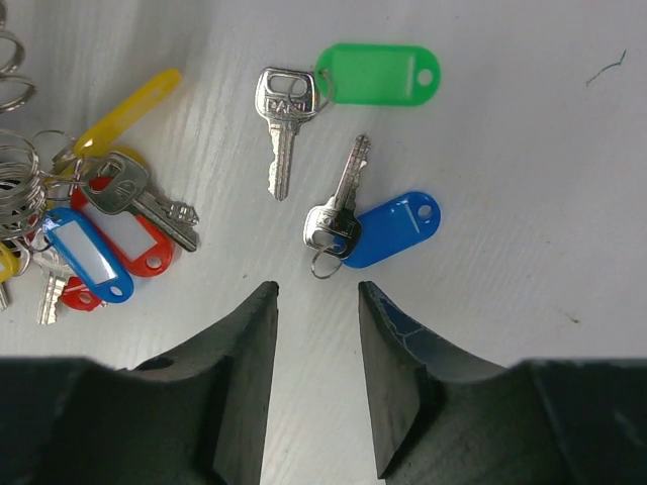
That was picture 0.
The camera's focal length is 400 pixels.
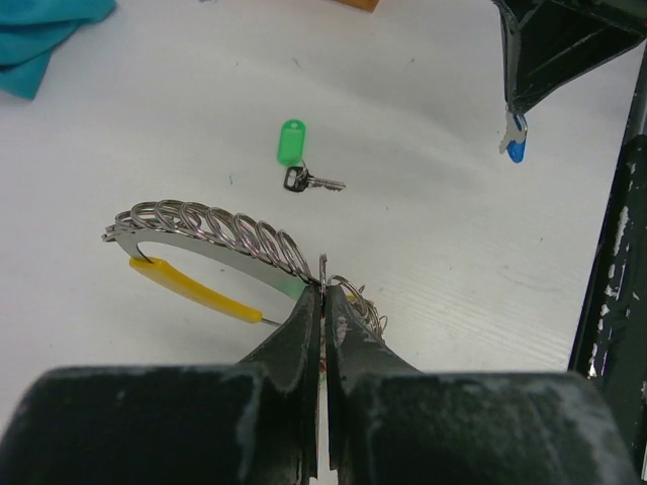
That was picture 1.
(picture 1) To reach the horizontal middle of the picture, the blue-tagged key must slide left.
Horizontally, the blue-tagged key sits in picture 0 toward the left.
